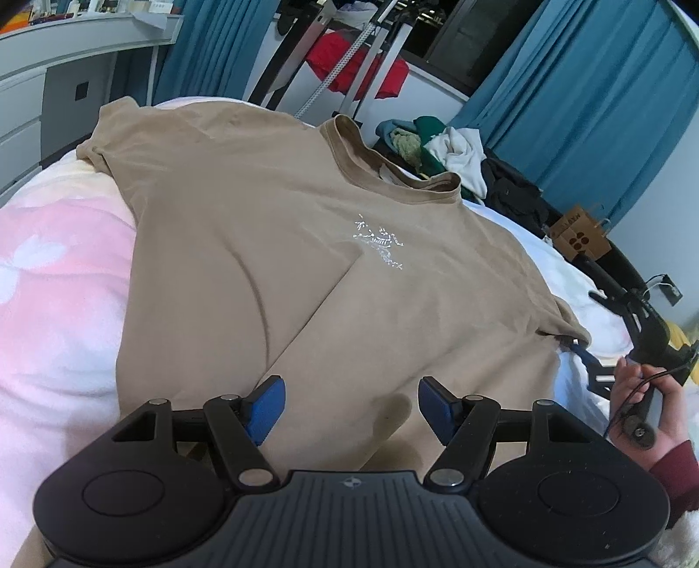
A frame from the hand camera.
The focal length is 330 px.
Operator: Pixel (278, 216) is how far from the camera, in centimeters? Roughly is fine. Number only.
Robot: 27
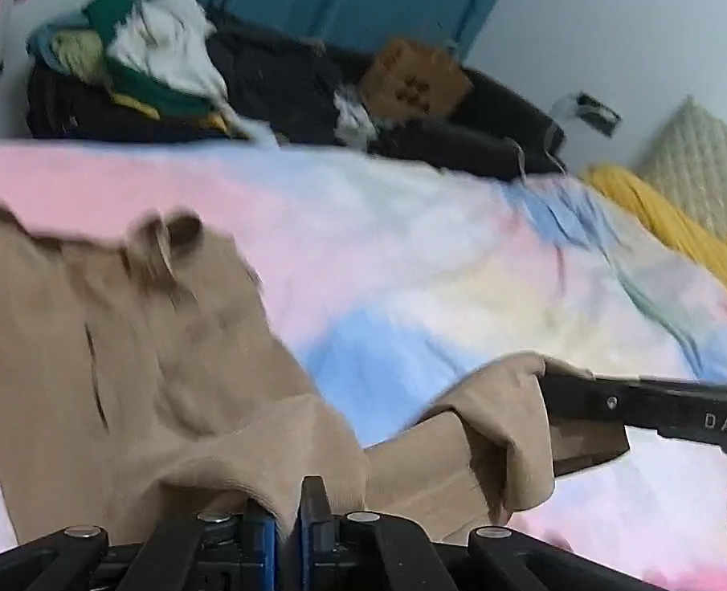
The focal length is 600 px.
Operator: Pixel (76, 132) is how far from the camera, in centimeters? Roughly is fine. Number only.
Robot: 123
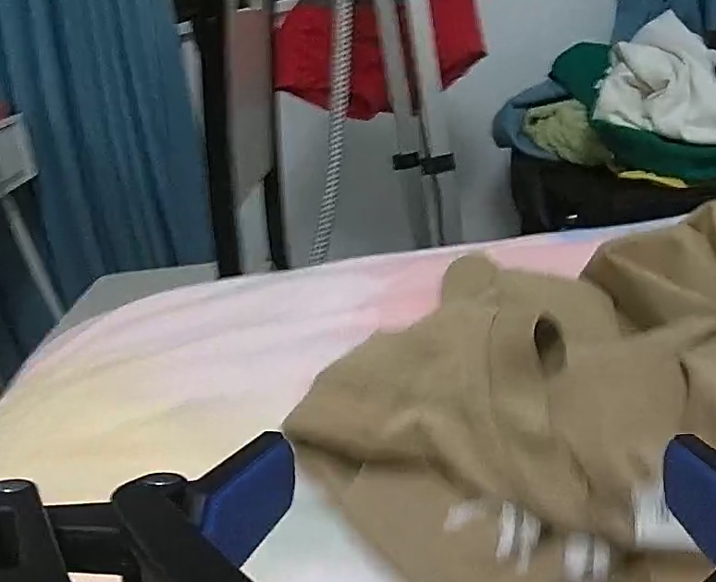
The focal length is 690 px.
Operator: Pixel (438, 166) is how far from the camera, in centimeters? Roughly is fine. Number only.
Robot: 110
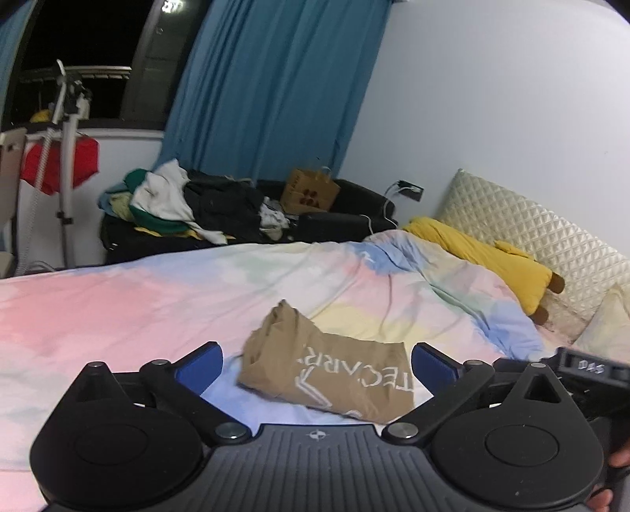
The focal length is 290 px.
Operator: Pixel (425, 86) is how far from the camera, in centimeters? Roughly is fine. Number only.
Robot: 158
